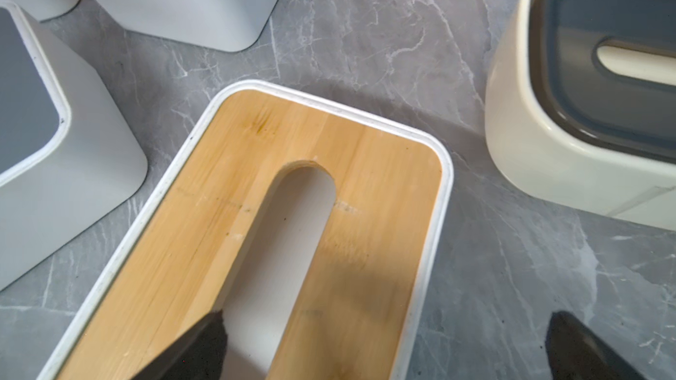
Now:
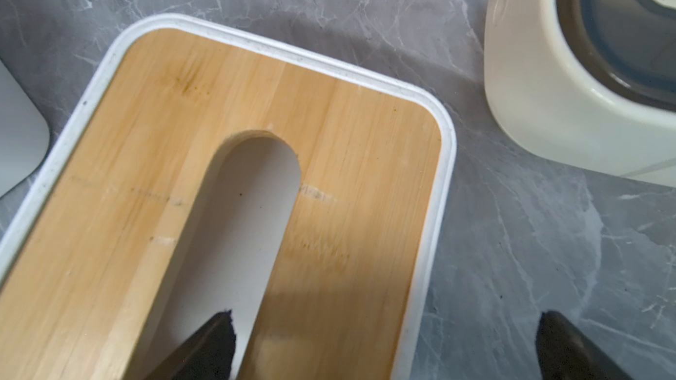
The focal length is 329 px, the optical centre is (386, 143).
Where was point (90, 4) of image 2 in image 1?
[185, 73]
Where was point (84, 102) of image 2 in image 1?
[190, 138]
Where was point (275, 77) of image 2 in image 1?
[320, 123]
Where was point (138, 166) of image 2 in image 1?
[222, 182]
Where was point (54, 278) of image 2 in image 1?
[158, 259]
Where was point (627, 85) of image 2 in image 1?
[586, 132]
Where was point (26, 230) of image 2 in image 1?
[144, 223]
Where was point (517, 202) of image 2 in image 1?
[517, 237]
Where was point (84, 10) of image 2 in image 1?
[181, 77]
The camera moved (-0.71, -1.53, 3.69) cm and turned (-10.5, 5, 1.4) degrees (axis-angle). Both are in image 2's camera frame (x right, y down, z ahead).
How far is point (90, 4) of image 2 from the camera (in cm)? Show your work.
Match in image 1: (185, 73)
Lens distortion: small, but non-square pixels can throw off triangulation
Estimated depth ≈ 18.4 cm
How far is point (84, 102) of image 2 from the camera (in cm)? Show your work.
Match in image 1: (190, 138)
Lens distortion: small
With the camera's turn undone = (190, 138) rotated by (10.5, -5, -1.4) degrees = (144, 80)
Shift in x = 144 − 84 = 60 px
Pixels from centre = 144 − 386 = -242 px
Depth = (focal length × move right − pixels from centre × move ahead) / shift = (329 × (-0.71) − (-242) × 3.69) / 60 = (-233.59 − (-892.98)) / 60 = 659.39 / 60 = 11.0 cm
